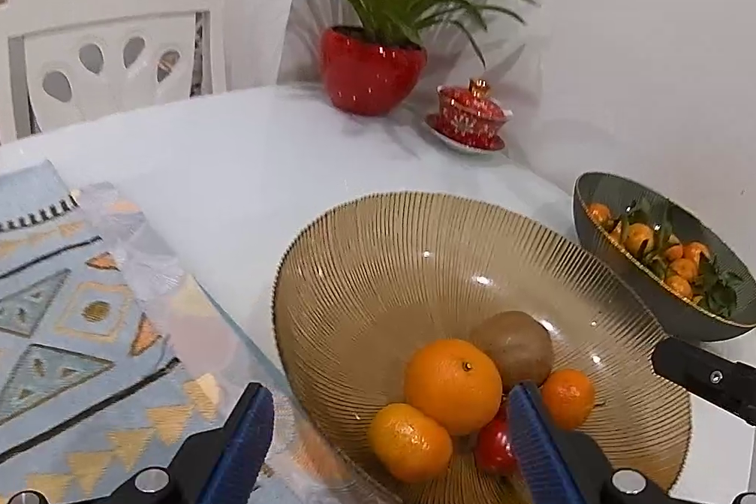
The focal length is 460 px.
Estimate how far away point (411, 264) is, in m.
0.348
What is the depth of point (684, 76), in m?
0.463
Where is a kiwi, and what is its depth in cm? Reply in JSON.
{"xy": [519, 345], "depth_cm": 28.6}
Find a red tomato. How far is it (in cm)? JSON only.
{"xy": [493, 450], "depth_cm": 24.3}
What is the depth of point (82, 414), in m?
0.202
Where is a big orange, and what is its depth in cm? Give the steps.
Pixel: (452, 378)
Opposite edges: (413, 354), (496, 413)
Apparent size = √((496 − 413)² + (413 − 354)²) = 102 px
True size ≈ 5.8 cm
Depth = focal length × true size / apparent size = 460 × 5.8 / 102 = 26.2 cm
